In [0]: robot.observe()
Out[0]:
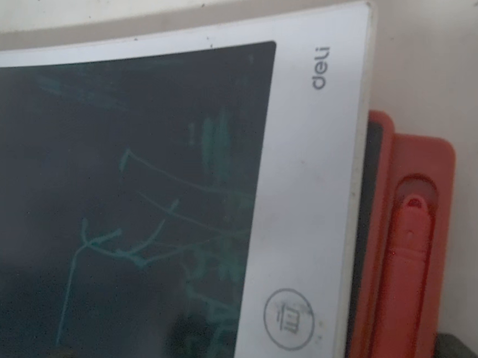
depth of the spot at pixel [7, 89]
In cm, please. 16.7 cm
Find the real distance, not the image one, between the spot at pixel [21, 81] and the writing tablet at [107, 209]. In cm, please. 8.1 cm
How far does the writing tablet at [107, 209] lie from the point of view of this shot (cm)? 13.3 cm
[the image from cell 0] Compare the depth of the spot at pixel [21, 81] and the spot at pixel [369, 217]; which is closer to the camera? The spot at pixel [369, 217]
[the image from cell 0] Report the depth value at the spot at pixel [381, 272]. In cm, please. 9.3 cm
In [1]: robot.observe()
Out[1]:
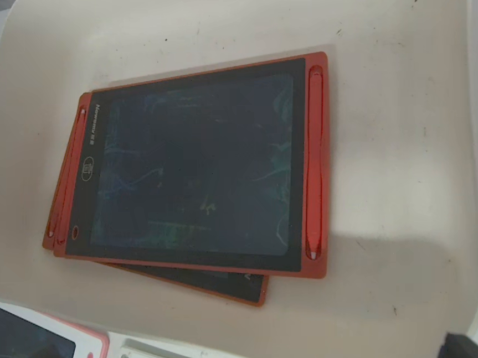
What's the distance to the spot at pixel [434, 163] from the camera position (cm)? 24.1 cm
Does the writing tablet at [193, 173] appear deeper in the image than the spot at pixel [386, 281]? Yes
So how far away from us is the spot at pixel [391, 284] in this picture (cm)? 23.8 cm
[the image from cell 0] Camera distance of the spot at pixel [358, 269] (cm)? 9.3 cm
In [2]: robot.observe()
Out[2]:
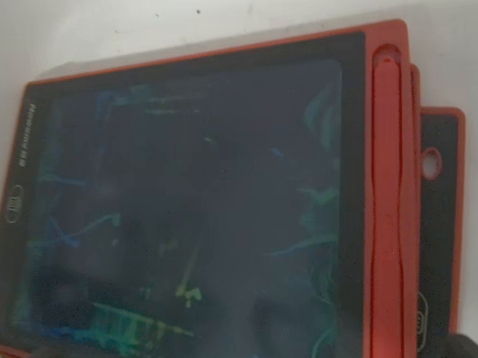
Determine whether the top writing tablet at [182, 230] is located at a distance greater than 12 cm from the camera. Yes
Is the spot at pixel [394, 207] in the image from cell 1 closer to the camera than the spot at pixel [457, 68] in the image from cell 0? No
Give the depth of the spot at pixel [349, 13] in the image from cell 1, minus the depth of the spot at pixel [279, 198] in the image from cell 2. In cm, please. 13.9 cm
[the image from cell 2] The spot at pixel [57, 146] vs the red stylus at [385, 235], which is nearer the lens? The red stylus at [385, 235]
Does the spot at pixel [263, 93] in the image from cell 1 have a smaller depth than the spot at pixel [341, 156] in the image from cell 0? No
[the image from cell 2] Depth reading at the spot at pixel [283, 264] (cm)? 13.8 cm
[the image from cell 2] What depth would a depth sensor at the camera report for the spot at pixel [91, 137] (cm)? 18.6 cm
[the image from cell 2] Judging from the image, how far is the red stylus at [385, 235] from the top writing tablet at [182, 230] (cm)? 7.8 cm
